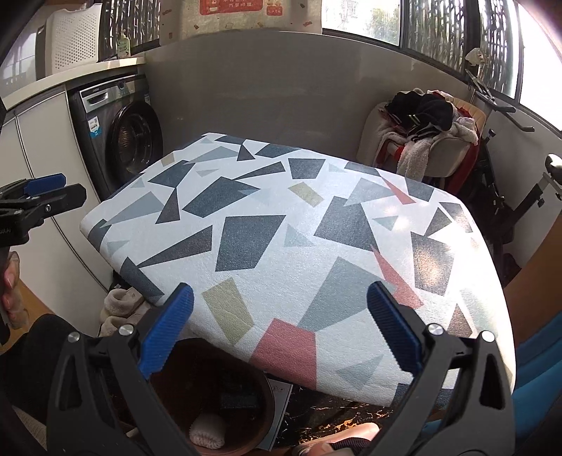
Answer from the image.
* **the point at (x=361, y=160) depth value:** 49.2 in
* **deeper of the point at (x=234, y=267) and the point at (x=278, y=58):** the point at (x=278, y=58)
* **distance camera to the point at (x=334, y=276):** 12.0 in
* **the point at (x=335, y=59) depth (from camera):** 36.5 in
* **range to the point at (x=194, y=341):** 14.1 in
* **camera-to-point at (x=285, y=120) distance:** 47.3 in
* **spatial distance the point at (x=285, y=120) to the point at (x=234, y=267):** 44.6 in
